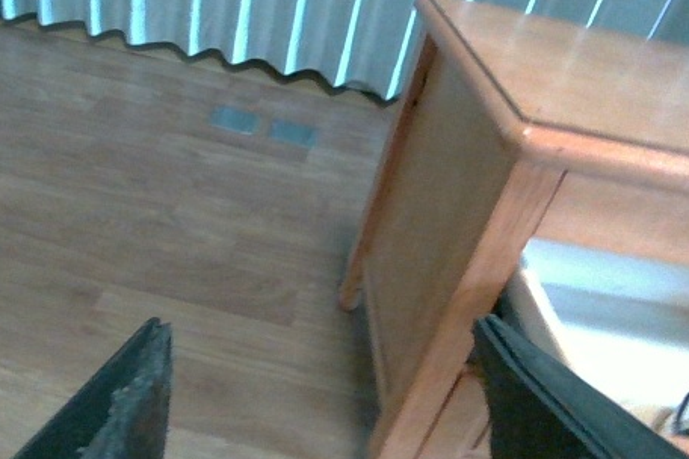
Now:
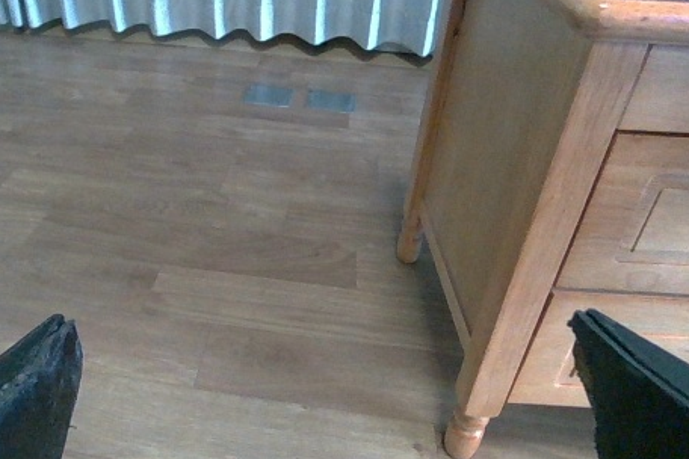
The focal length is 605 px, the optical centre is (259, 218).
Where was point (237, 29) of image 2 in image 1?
[211, 48]
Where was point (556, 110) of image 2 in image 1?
[481, 211]
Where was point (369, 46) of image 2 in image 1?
[336, 82]
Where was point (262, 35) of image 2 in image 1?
[234, 58]
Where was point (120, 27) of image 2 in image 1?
[94, 31]
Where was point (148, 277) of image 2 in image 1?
[92, 294]
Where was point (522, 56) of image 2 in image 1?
[461, 149]
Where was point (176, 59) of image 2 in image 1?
[146, 71]
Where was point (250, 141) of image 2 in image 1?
[209, 165]
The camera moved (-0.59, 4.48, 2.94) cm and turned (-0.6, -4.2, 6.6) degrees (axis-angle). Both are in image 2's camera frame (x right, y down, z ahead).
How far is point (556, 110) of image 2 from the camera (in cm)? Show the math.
Match in image 1: (481, 211)
Lens distortion: small
With the camera's turn undone = (481, 211) rotated by (0.6, 4.2, -6.6) degrees = (530, 176)
Shift in y = 176 − 110 = 66 px
Pixels from centre = 176 − 218 = -42 px
Depth = (focal length × move down − pixels from centre × move ahead) ÷ shift = (605 × 4.48 − (-42) × 2.94) ÷ 66 = (2710.4 − (-123.48)) ÷ 66 = 2833.88 ÷ 66 = 42.9 cm
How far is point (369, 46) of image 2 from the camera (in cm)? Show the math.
Match in image 1: (336, 82)
Lens distortion: small
With the camera's turn undone = (336, 82) rotated by (0.6, 4.2, -6.6) degrees = (365, 63)
Shift in y = 63 − 46 = 17 px
Pixels from centre = 63 − 218 = -155 px
Depth = (focal length × move down − pixels from centre × move ahead) ÷ shift = (605 × 4.48 − (-155) × 2.94) ÷ 17 = (2710.4 − (-455.7)) ÷ 17 = 3166.1 ÷ 17 = 186.2 cm
